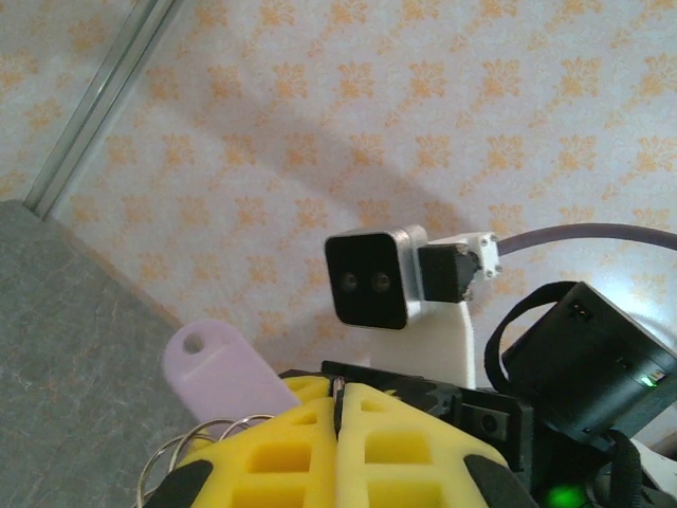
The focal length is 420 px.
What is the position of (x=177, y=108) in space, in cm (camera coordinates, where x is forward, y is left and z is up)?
(60.7, 22.9, 21.5)

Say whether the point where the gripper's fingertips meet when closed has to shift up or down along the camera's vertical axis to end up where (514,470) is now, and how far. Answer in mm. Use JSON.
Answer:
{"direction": "down", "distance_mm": 39}

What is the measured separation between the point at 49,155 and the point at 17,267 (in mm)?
183

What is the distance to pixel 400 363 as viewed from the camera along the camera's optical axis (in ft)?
0.619

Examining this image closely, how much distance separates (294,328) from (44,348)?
1.121 ft

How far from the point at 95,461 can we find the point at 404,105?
56.3 centimetres

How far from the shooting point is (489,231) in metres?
0.596

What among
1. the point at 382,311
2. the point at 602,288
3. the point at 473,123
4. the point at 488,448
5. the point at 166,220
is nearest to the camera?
the point at 488,448

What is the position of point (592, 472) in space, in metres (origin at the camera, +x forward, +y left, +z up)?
(0.212, -0.133, -0.112)

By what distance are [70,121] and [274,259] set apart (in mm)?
359

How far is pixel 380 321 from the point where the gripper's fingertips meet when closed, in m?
0.084

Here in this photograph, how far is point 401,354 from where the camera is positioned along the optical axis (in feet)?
0.618

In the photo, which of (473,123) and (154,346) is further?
(154,346)

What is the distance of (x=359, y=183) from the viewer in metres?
0.603

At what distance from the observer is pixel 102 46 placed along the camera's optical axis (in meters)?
0.550

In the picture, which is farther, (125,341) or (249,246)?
(249,246)

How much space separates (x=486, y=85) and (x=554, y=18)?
0.106 meters

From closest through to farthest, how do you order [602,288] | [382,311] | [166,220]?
1. [382,311]
2. [602,288]
3. [166,220]

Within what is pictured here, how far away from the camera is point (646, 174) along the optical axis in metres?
0.543

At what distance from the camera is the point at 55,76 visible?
524 mm

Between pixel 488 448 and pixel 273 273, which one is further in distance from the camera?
pixel 273 273

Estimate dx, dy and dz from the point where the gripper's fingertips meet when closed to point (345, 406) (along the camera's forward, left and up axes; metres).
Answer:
(-0.012, -0.001, 0.005)

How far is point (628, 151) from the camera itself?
0.538 m

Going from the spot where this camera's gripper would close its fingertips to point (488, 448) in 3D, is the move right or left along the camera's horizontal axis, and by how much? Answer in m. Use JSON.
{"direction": "right", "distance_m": 0.023}

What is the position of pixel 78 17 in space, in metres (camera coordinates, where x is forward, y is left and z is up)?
(0.489, 0.302, 0.282)

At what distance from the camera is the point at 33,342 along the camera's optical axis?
486 mm

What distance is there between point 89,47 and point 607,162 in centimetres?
69.5
